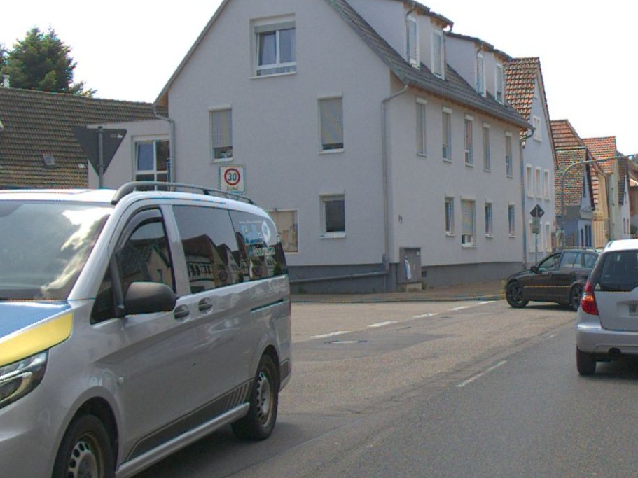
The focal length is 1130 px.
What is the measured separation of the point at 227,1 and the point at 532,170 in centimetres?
1997

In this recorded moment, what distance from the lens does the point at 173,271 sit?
7930 mm

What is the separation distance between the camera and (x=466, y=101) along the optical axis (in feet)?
134

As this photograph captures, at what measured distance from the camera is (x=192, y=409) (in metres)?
7.51

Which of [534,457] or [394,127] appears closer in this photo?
[534,457]

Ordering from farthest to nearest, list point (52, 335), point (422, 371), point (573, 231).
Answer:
point (573, 231) > point (422, 371) > point (52, 335)

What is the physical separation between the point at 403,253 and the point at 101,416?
30152 mm

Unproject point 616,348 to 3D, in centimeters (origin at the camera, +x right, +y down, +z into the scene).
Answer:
(341, 121, 1271)

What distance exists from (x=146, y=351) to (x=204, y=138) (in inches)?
1320

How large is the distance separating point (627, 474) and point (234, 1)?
33.4 m

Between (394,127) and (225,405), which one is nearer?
(225,405)

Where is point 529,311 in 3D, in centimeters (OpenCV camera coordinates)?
(502, 165, 2678)

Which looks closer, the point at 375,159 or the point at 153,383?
the point at 153,383

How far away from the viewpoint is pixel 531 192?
175ft

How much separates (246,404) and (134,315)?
193 centimetres

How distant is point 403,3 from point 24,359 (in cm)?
3319

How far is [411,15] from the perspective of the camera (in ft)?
125

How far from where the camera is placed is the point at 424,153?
3872 cm

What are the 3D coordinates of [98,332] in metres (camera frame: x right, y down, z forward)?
(-1.19, 0.49, 6.38)

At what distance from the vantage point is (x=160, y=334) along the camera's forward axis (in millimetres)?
6962

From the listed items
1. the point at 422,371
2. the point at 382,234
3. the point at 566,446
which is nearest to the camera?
the point at 566,446

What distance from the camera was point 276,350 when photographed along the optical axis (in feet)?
30.5

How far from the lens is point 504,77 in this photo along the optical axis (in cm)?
4896
